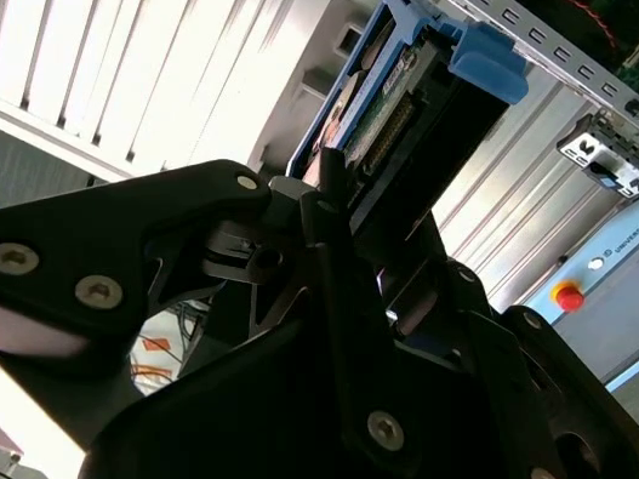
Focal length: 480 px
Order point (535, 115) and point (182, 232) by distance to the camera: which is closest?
point (182, 232)
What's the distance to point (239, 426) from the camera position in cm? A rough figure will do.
7
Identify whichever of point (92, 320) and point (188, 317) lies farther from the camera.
point (188, 317)
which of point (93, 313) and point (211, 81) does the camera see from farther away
point (211, 81)
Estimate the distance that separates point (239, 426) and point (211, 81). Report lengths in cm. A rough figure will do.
49
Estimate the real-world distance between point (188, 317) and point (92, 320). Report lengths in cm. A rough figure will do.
158
